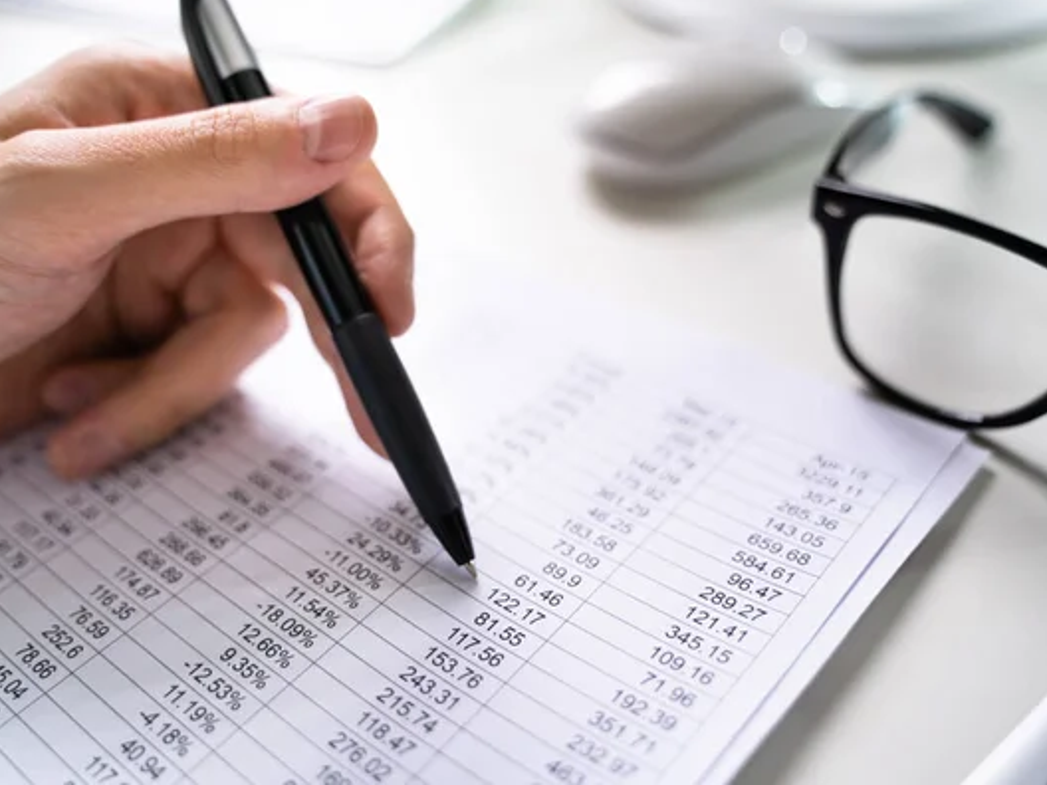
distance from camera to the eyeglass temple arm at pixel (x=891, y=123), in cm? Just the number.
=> 45.3
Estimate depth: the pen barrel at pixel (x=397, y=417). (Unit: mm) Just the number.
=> 340
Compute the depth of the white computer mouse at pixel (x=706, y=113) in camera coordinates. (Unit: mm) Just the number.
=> 441
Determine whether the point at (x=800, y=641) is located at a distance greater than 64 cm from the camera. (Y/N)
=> N.
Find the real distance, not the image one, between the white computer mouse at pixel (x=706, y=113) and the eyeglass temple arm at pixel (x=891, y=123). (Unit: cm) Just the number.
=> 5.3
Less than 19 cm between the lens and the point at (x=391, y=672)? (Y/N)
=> N.
